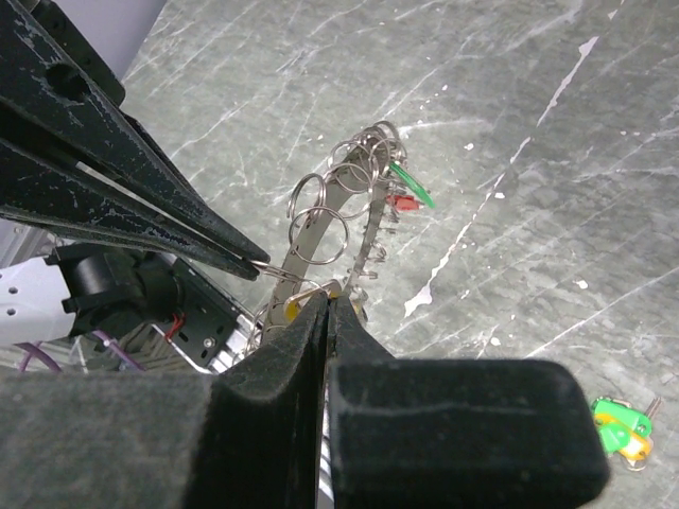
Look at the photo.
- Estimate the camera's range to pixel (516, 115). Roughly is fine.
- 41 centimeters
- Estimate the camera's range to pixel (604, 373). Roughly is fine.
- 37 centimeters
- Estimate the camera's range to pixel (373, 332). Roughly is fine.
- 44 centimeters
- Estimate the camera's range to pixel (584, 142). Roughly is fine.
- 39 centimeters
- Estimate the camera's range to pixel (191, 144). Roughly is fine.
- 53 centimeters
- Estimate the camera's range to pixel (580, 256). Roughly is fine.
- 38 centimeters
